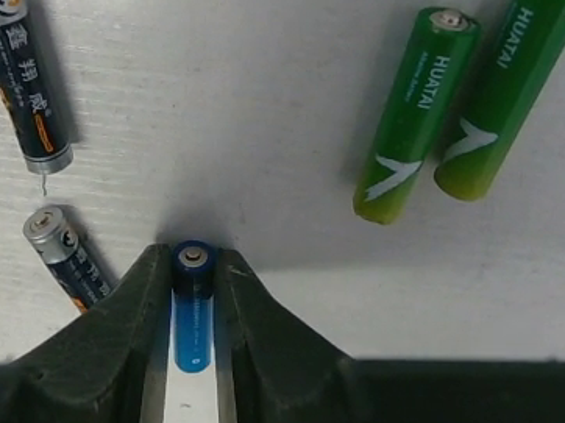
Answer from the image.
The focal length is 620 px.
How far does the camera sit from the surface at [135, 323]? Around 9.2 centimeters.
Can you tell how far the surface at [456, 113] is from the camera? I'd estimate 11.9 centimeters.
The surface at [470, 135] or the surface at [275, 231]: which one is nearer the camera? The closer one is the surface at [470, 135].
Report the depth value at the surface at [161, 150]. Approximately 12.7 centimeters.
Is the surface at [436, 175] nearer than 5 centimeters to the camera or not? No
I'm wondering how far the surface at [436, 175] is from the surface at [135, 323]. Roughly 6.6 centimeters.
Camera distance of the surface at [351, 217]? Depth: 14.0 centimeters.
